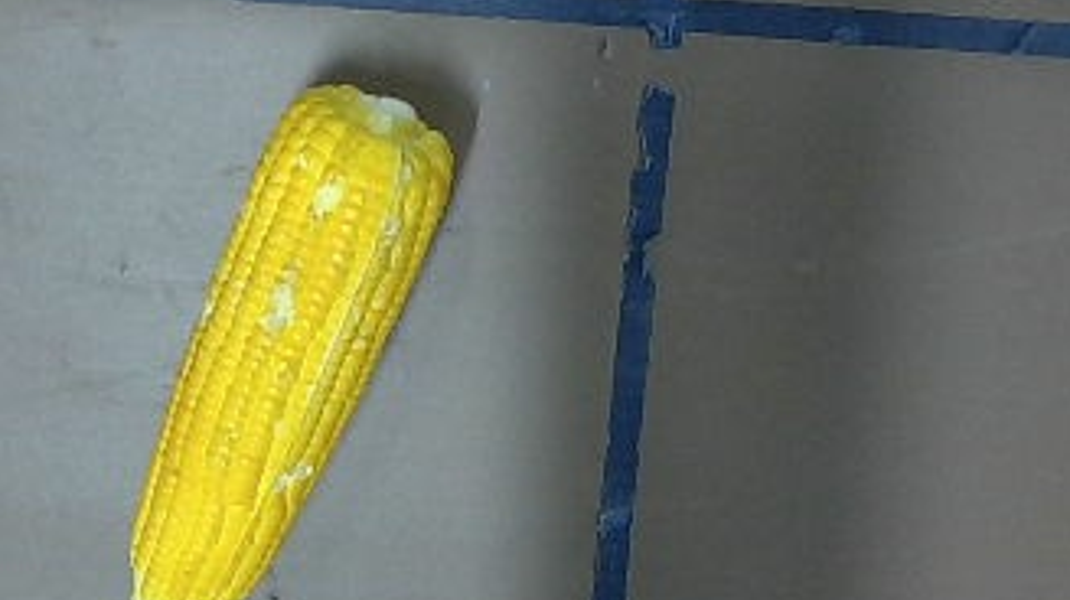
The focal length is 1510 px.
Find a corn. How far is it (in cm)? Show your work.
Location: (353, 180)
Edge pixels: (196, 331), (359, 396)
Size in pixels = sqrt((359 - 196)^2 + (396 - 331)^2) = 175 px
Actual size: about 4.7 cm
Distance = focal length * actual size / size in pixels = 1510 * 4.7 / 175 = 40.6 cm
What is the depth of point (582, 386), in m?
0.453
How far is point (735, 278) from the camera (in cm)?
44.6
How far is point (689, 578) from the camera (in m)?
0.467
